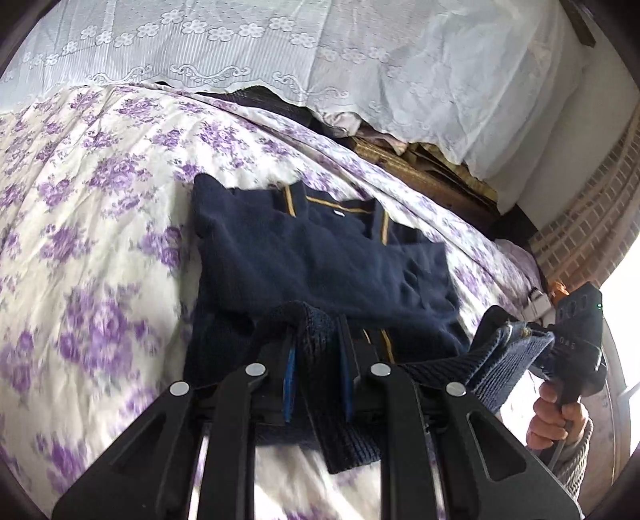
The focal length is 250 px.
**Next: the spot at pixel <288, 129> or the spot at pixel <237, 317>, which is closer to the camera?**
the spot at pixel <237, 317>

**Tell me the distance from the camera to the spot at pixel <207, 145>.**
approx. 10.7 in

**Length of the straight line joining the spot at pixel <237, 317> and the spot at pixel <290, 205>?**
approx. 6.0 in

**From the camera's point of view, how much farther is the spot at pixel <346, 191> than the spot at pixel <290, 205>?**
approx. 3.3 in

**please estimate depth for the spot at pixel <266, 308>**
approx. 6.8 in

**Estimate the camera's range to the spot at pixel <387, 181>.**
approx. 15.4 in

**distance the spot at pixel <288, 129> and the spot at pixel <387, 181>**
approx. 7.3 in

